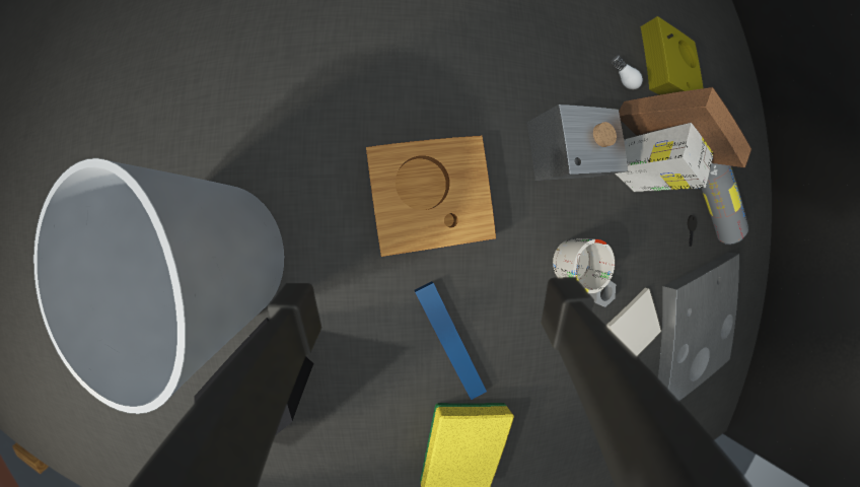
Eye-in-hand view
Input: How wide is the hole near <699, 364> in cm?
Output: Roughly 5 cm.
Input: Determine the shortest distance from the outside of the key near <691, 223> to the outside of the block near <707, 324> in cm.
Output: Roughly 4 cm.
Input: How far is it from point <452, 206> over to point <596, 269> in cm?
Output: Roughly 15 cm.
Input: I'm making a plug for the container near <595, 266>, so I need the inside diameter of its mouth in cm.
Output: Roughly 4 cm.
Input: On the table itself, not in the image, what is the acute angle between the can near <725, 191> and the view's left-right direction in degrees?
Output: Roughly 52 degrees.
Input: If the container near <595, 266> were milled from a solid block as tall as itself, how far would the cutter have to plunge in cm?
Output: Roughly 3 cm.
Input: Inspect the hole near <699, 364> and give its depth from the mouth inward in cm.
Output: Roughly 1 cm.
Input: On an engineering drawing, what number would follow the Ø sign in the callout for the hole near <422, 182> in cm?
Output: Roughly 4 cm.
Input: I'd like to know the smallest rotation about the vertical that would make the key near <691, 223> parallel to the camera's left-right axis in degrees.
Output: Roughly 78 degrees.
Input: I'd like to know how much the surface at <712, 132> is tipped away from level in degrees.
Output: Roughly 78 degrees.
